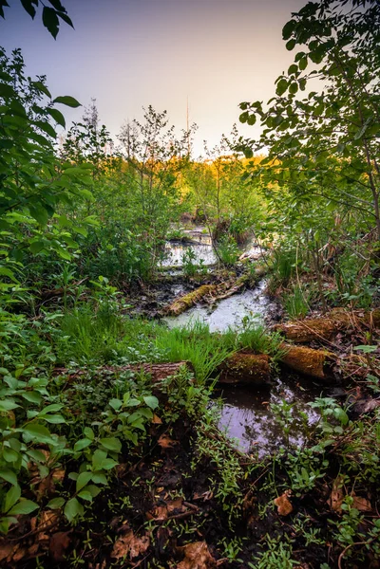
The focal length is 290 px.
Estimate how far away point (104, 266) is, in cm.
336.4
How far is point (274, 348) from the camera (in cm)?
221.2
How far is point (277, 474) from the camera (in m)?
1.380
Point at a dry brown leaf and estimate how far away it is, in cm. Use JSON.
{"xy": [130, 546], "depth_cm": 110.7}
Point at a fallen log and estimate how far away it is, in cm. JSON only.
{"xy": [211, 293], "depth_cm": 374.0}
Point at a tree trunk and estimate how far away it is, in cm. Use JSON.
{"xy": [309, 361], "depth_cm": 205.1}
